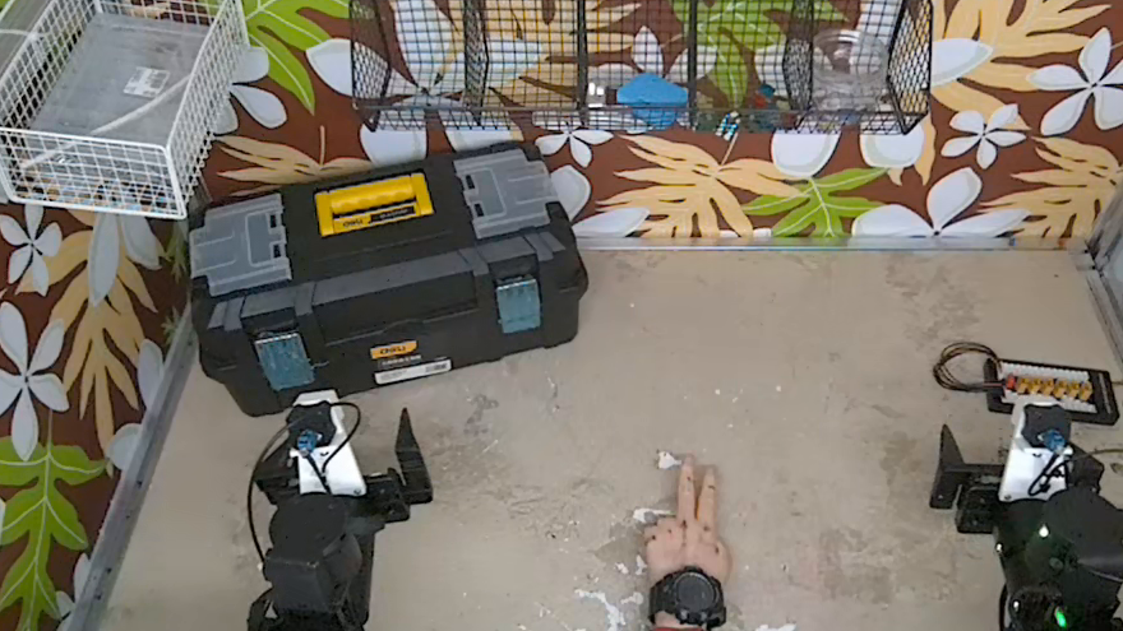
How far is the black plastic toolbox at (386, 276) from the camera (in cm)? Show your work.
Edge pixels: (364, 170), (407, 381)
Real span ≈ 24.1 cm
Span in the image = √((407 - 364)² + (381 - 170)²) = 215 px
Focal length ≈ 930 px
Depth = focal length × real span / span in the image = 930 × 24.1 / 215 = 104.2 cm
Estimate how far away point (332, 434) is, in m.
0.75
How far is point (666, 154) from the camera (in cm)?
115.7
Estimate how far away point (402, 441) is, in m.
0.82
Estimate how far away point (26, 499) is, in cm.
88.6
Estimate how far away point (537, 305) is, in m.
1.03
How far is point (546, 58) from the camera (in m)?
1.02
